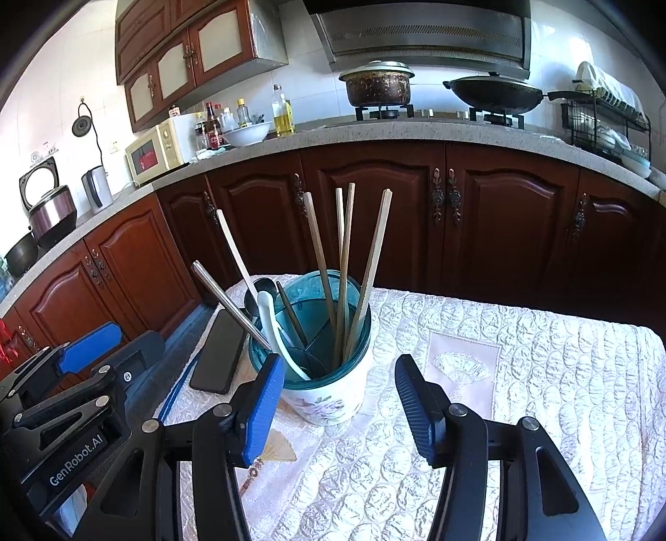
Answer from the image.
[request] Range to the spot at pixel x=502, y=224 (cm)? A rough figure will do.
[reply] 57 centimetres
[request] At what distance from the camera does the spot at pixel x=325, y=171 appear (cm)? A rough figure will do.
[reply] 66 centimetres
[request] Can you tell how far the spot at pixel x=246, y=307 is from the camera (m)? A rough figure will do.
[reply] 0.24 metres
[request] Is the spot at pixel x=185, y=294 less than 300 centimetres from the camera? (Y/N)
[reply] Y
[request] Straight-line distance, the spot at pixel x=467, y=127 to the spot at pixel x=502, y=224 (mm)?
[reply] 275 millimetres
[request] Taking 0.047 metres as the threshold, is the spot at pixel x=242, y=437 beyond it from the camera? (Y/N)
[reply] Y
